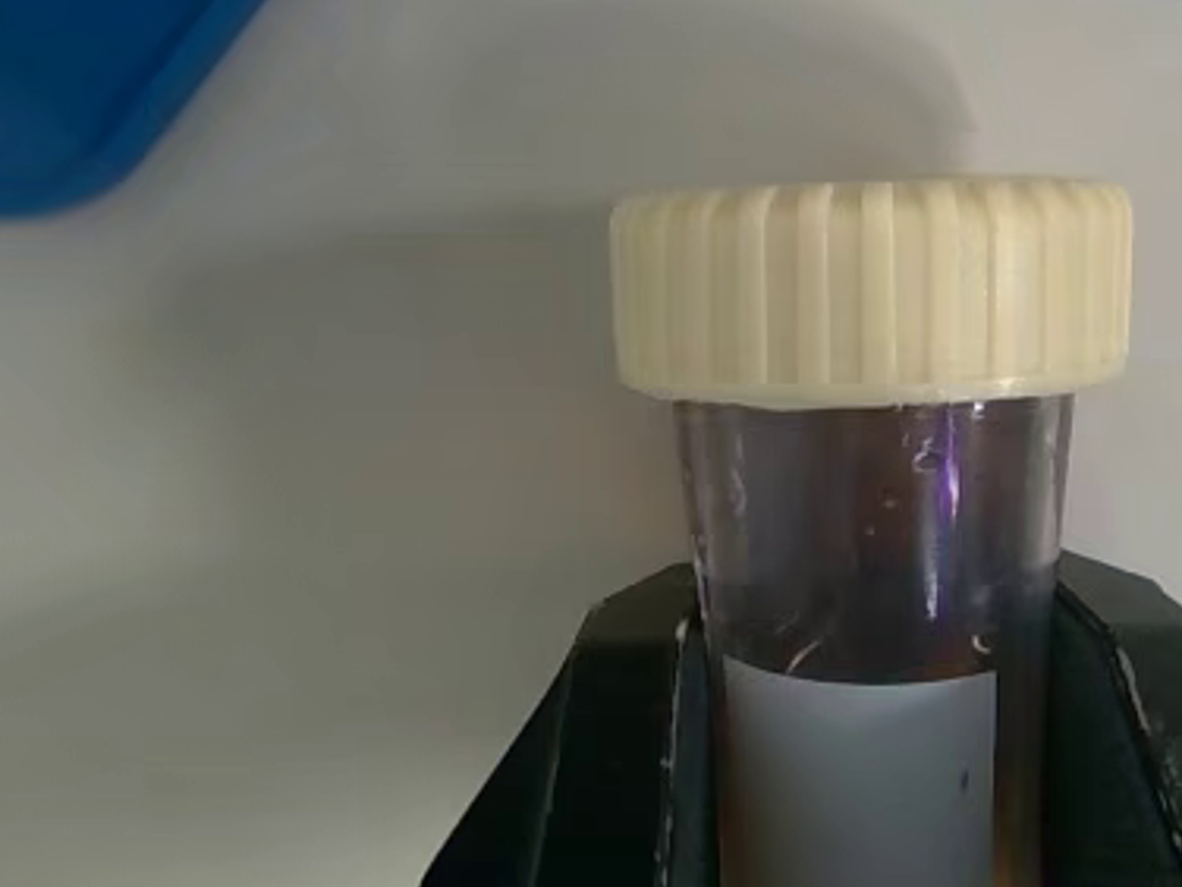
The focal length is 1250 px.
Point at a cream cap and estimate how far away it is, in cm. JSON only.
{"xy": [869, 294], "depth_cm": 7.2}
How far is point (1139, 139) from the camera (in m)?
0.097
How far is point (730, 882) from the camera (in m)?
0.087
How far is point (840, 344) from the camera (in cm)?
7.2
